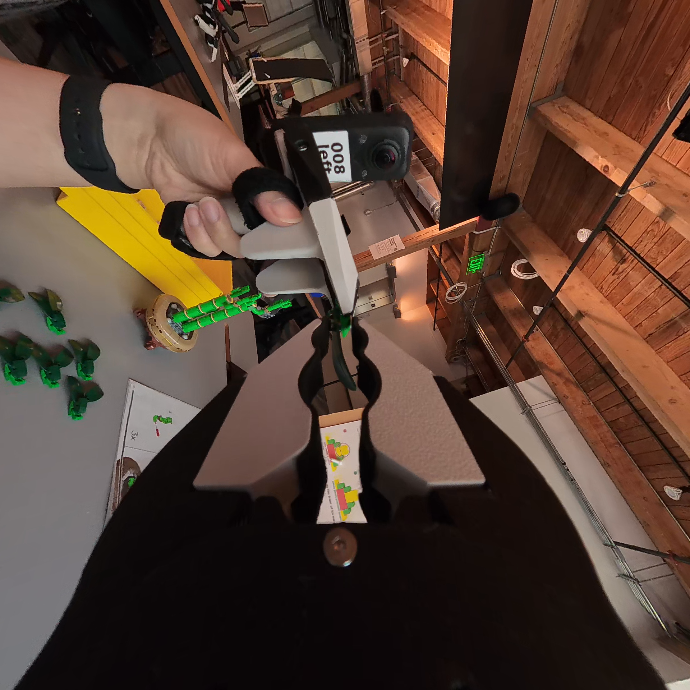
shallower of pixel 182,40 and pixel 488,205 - pixel 182,40
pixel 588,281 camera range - 3.07 m
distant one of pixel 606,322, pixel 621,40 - pixel 606,322
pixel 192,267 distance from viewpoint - 0.53 m
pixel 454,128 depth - 2.69 m
